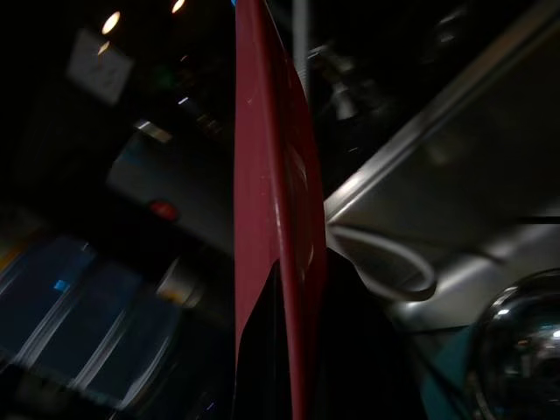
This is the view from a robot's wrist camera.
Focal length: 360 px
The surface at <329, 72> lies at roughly 43.3 centimeters from the camera.
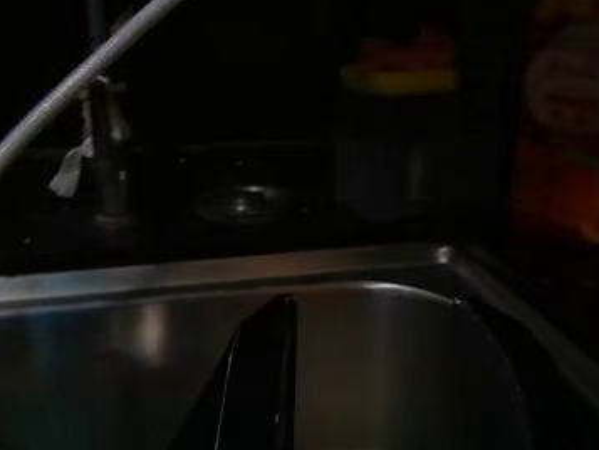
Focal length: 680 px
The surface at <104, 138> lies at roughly 47.6 centimeters from the camera.
